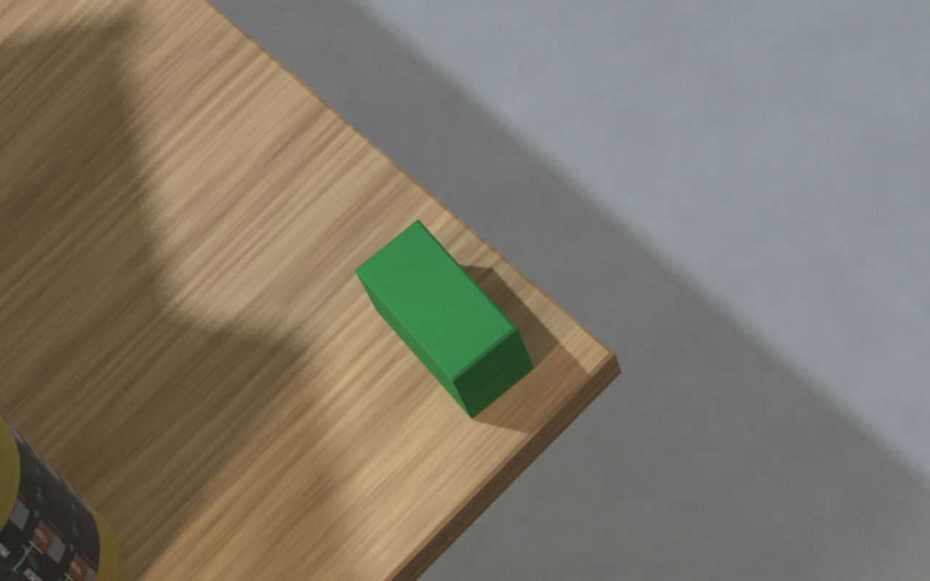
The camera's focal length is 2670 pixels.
Question: Which lies at the greater depth: the spot at pixel (771, 574) or the spot at pixel (523, 353)?
Options: the spot at pixel (771, 574) | the spot at pixel (523, 353)
Answer: the spot at pixel (771, 574)

Question: camera to the block at (445, 319) distance pls
Options: 1.24 metres | 0.63 metres
Answer: 1.24 metres

Question: Ranking the spot at pixel (455, 199) and the spot at pixel (476, 291) by distance from the camera, which comes out farther?
Options: the spot at pixel (455, 199) | the spot at pixel (476, 291)
Answer: the spot at pixel (455, 199)

Question: Judge whether the spot at pixel (353, 181) lies more than 3 metres away from the camera.
Options: No | Yes
Answer: No

Question: What is the distance between the block at (445, 319) and the spot at pixel (523, 353), measured point to point?
Options: 0.25 metres | 0.08 metres | 0.14 metres | 0.04 metres
Answer: 0.04 metres

Question: At what distance from the camera does the spot at pixel (206, 372) appear?
Options: 3.63 metres | 1.31 metres | 1.84 metres | 2.59 metres
Answer: 1.31 metres

Question: 2 metres: is the spot at pixel (53, 553) farther than that from the camera?
Options: No | Yes
Answer: No

